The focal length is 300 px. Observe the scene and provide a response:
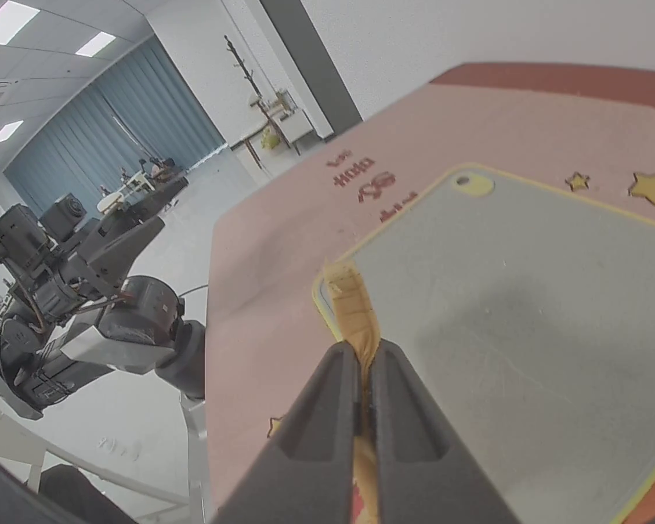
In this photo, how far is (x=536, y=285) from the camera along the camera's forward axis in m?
0.160

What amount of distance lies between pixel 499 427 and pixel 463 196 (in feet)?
0.617

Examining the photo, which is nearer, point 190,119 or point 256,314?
point 256,314

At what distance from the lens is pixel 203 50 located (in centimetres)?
390.2

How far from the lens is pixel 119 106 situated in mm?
4627

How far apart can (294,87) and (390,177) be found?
9.170ft

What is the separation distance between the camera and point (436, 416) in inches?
2.55

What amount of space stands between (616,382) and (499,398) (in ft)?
0.192

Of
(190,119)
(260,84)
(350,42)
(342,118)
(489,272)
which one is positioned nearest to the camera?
(489,272)

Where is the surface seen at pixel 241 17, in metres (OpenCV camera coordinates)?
(-1.068, -2.628, 2.608)

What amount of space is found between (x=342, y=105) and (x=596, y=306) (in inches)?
120.09

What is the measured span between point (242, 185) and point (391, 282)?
11.911ft

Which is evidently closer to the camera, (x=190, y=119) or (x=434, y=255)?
(x=434, y=255)

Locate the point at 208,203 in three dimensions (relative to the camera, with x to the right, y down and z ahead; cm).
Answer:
(-155.0, -70.6, 376.7)

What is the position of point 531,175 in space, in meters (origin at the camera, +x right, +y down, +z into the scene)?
(0.176, -0.068, 0.215)

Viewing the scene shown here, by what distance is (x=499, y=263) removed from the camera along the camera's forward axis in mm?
185

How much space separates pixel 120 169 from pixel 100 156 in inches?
19.56

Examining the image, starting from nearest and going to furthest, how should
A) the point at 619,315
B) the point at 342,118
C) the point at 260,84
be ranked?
the point at 619,315, the point at 342,118, the point at 260,84

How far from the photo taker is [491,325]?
16.4 cm

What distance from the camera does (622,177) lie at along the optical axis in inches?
6.21

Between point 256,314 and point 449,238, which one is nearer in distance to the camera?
point 449,238

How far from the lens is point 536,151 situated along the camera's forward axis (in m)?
0.230

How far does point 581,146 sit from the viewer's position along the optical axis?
0.654 feet
